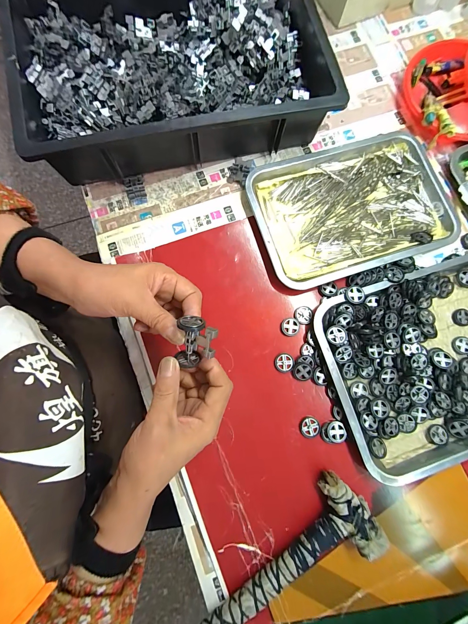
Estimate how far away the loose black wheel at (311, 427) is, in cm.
35.7
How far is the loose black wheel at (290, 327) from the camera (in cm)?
38.2
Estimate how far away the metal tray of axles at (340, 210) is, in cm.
41.2
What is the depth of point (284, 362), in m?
0.37
